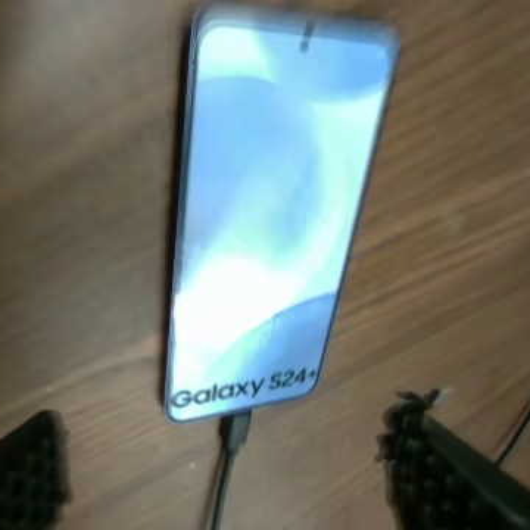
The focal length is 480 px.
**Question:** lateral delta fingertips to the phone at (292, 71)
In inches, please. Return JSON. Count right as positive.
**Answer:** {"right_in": 1.0}

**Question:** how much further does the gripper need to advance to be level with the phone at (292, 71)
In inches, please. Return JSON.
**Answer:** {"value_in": 3.8}

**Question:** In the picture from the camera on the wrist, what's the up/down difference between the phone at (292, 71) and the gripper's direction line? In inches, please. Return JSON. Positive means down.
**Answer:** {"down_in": -2.4}

